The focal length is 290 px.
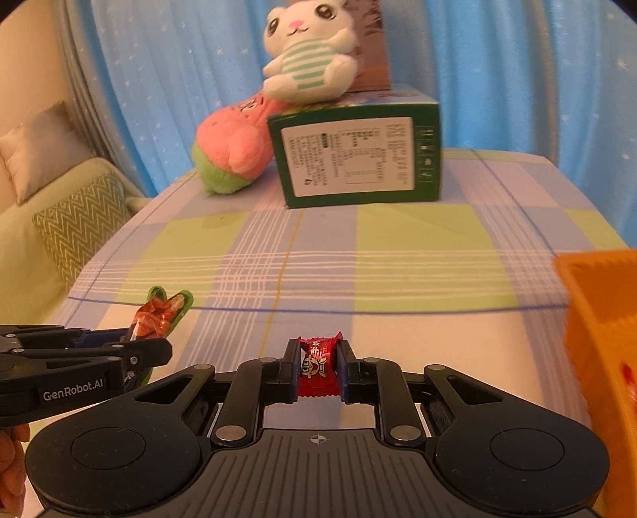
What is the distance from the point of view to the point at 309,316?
0.835 ft

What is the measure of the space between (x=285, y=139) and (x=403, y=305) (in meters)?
0.237

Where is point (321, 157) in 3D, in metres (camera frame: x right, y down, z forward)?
(0.006, -0.142, 0.343)

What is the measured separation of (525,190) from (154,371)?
1.696 feet

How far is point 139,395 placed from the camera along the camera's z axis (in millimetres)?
67

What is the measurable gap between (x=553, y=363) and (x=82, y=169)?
4.986ft

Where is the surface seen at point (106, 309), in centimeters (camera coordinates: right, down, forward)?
(-26.4, 4.3, 30.9)

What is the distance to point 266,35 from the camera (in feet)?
1.007

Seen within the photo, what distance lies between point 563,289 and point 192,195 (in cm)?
57.6

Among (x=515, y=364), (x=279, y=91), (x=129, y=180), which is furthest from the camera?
(x=129, y=180)

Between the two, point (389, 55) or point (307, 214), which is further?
point (389, 55)

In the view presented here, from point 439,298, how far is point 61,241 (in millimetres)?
1197

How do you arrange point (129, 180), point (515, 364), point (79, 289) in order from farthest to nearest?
1. point (129, 180)
2. point (79, 289)
3. point (515, 364)

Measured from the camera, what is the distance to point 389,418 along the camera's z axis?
62mm

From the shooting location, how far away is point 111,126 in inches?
38.39

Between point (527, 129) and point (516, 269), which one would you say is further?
point (527, 129)

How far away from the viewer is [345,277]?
0.924ft

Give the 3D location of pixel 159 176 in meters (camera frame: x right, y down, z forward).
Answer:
(-0.684, -0.431, 1.131)

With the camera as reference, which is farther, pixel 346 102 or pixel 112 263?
pixel 112 263

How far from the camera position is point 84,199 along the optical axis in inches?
34.41

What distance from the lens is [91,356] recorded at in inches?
4.58

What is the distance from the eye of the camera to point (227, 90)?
0.686 meters

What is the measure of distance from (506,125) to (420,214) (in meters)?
0.430
